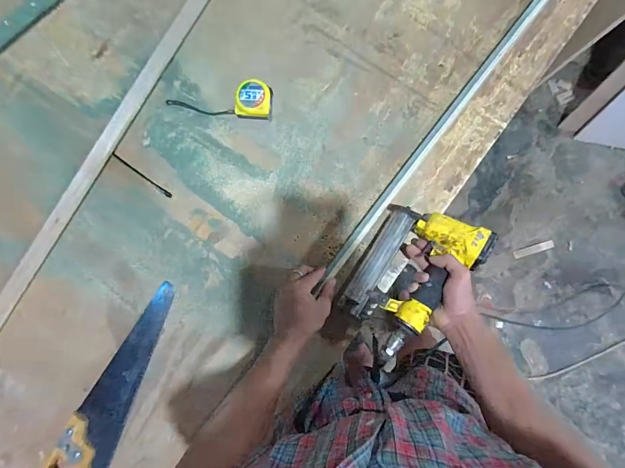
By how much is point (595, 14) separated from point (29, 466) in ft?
6.208

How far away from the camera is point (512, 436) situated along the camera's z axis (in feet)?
1.191

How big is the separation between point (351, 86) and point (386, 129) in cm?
10.7

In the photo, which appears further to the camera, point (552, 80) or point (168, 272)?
point (552, 80)

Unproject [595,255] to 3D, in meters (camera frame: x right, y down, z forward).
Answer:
(1.160, 0.093, 1.354)

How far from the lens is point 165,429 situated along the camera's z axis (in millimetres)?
584

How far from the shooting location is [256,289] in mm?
611

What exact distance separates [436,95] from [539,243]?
3.411ft

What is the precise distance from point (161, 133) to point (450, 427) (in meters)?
0.672

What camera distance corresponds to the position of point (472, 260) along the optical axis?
0.515m

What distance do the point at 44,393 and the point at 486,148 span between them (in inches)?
36.30

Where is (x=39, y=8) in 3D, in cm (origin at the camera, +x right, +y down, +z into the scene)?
(-54.1, -44.4, 70.6)

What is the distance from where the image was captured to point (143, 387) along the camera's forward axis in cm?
59.3

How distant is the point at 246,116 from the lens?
635 mm

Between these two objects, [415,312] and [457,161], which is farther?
[457,161]

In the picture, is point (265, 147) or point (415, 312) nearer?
point (415, 312)

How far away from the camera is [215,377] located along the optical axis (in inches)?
23.37

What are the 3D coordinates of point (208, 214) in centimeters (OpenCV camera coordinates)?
(-19.5, -3.4, 63.9)

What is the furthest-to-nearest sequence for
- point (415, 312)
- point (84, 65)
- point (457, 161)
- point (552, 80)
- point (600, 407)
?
point (552, 80) → point (600, 407) → point (84, 65) → point (457, 161) → point (415, 312)

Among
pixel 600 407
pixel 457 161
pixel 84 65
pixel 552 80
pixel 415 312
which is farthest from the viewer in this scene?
pixel 552 80

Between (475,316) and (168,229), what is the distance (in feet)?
1.802

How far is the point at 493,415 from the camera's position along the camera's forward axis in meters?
0.389

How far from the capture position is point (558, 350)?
1.297 metres
